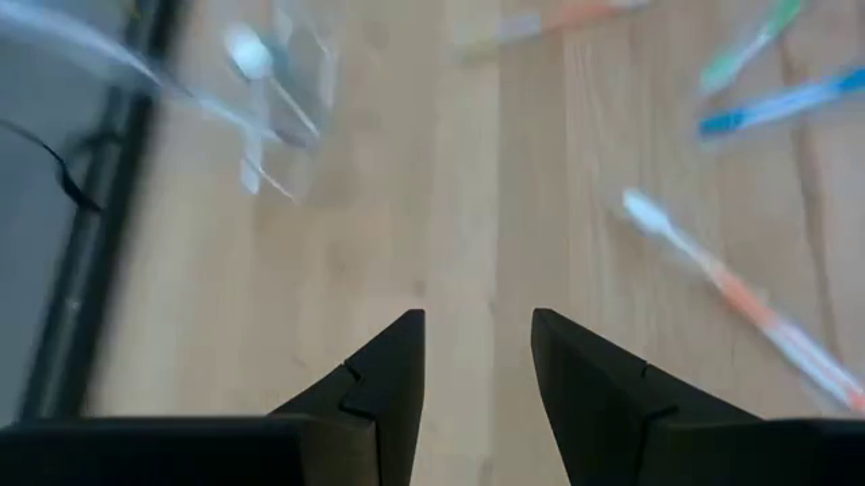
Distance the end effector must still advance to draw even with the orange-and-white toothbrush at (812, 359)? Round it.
The orange-and-white toothbrush at (812, 359): 4 in.
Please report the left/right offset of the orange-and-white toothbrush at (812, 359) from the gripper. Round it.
Estimate: 8 in to the right.
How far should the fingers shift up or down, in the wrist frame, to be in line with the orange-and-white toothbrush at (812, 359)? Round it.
3 in down in the wrist view.
